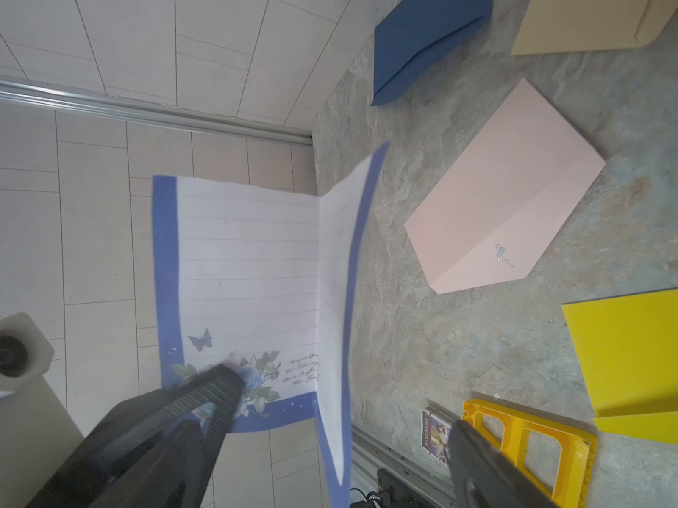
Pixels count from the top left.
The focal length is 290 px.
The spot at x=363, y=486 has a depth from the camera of 59.8cm.
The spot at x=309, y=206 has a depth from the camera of 15.8cm.
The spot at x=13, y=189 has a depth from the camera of 51.9cm.
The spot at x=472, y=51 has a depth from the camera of 38.0cm.
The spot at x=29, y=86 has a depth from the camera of 52.9cm.
